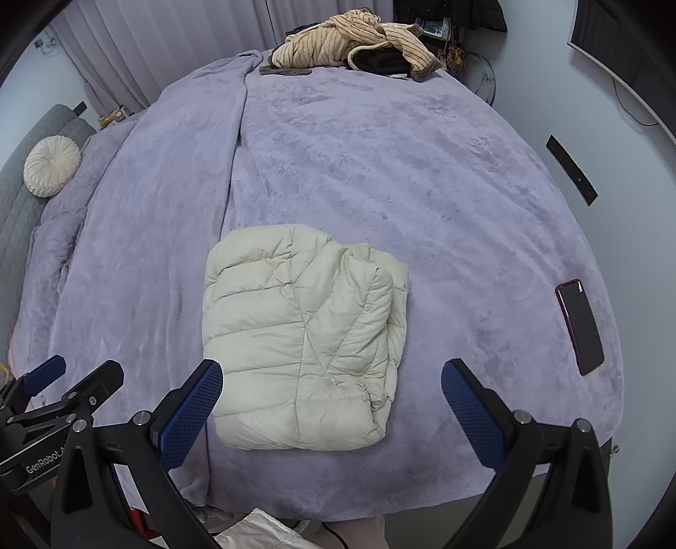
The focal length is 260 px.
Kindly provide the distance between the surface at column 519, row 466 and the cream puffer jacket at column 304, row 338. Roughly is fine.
25 cm
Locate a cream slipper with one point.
not in this picture
